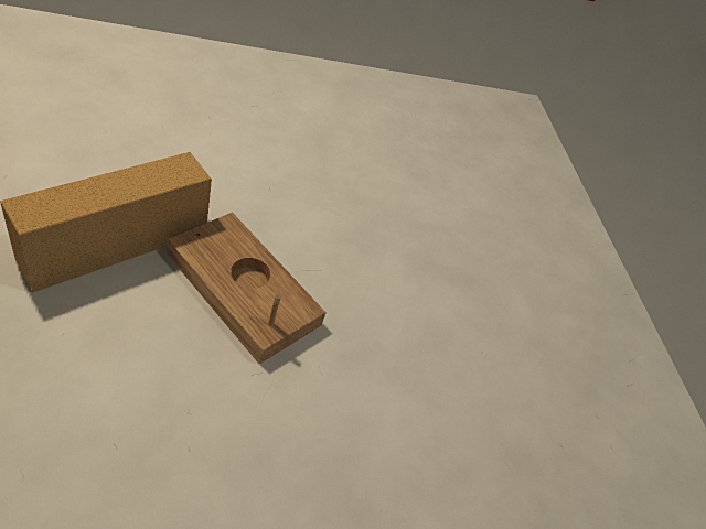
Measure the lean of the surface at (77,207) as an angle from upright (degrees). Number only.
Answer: 90
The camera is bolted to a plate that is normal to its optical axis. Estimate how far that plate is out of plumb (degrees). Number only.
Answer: 47
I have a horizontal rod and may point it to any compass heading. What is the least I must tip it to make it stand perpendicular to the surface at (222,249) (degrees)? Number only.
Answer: 90
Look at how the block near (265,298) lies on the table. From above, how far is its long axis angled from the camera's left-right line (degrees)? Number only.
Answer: 47
